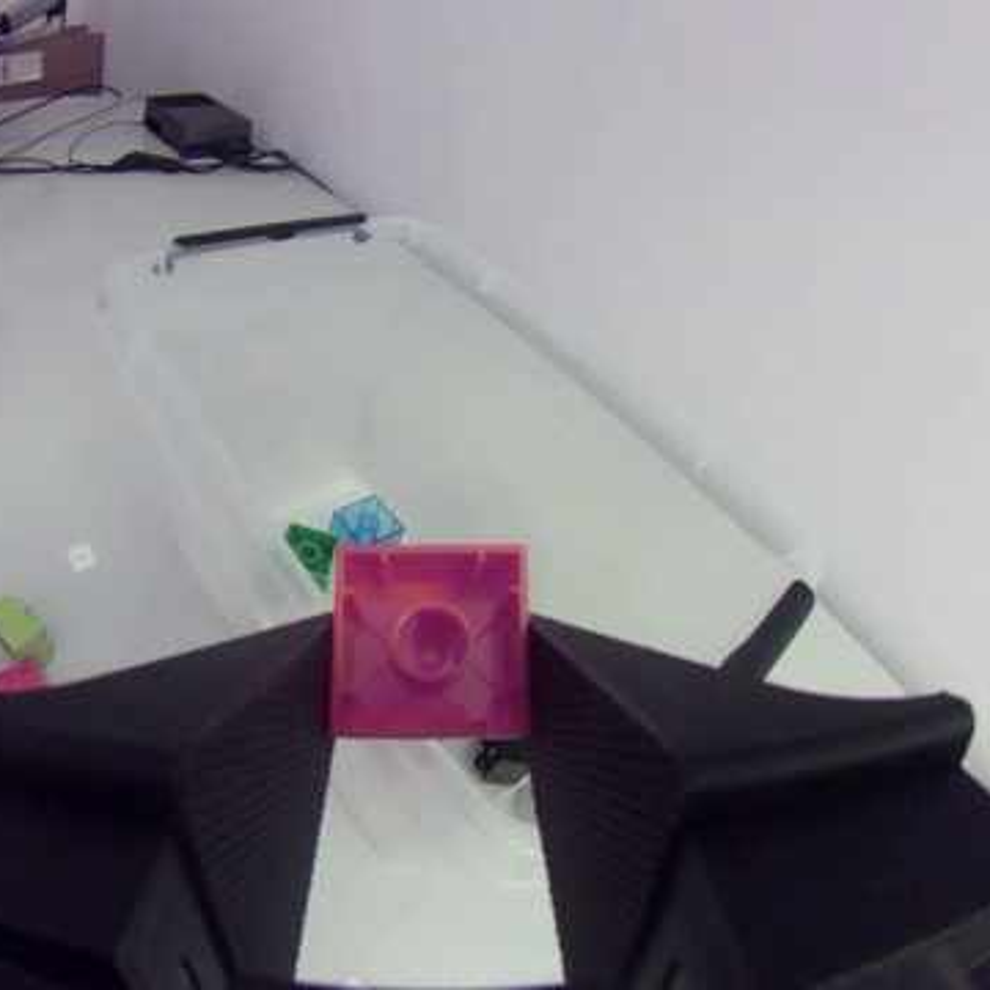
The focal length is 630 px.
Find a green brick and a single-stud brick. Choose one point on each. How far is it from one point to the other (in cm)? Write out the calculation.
Green brick: pixel (20, 631), depth ≈ 25.2 cm
Single-stud brick: pixel (430, 600), depth ≈ 9.8 cm
Gap across the image ≈ 21.6 cm
Depth gap = 25.2 - 9.8 = 15.4 cm
Total distance = √(gap across the image² + depth gap²) = √(21.6² + 15.4²) = 26.5 cm
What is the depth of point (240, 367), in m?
0.318
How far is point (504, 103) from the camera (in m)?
0.571
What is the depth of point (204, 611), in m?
0.327
